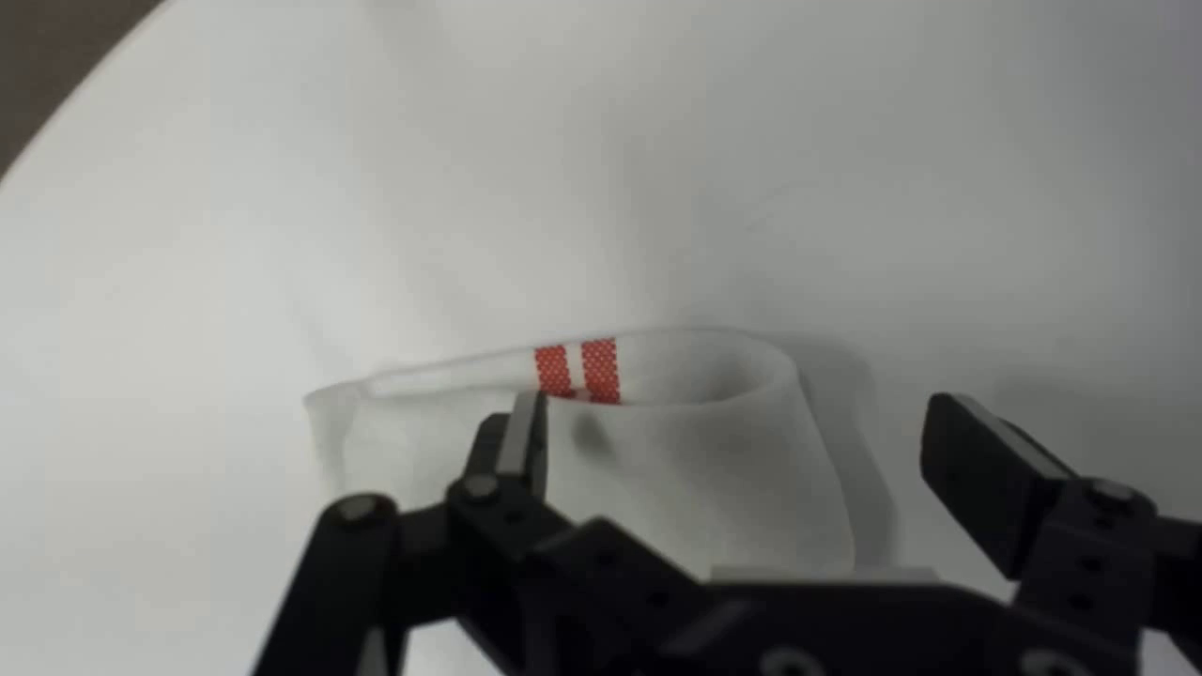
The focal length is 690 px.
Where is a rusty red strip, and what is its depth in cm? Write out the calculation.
Pixel: (598, 350)
Endpoints: (598, 340), (603, 401)
Span in the image = sqrt((603 - 598)**2 + (401 - 340)**2) = 61 px
True span ~ 1.8 cm
Depth = focal length * true span / span in the image = 690 * 1.8 / 61 = 20.4 cm
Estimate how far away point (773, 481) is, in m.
0.190
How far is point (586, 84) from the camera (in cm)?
19.2
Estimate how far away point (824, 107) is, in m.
0.184
